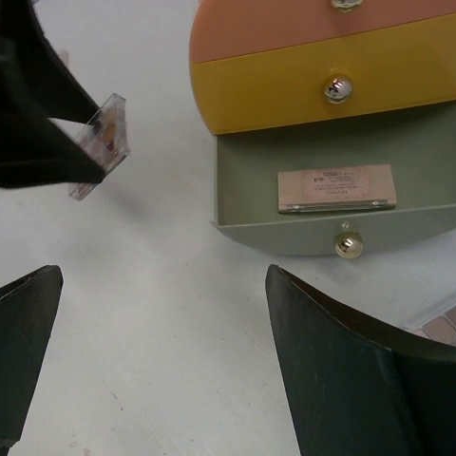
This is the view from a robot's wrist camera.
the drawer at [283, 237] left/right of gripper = right
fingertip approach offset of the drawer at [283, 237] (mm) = 116
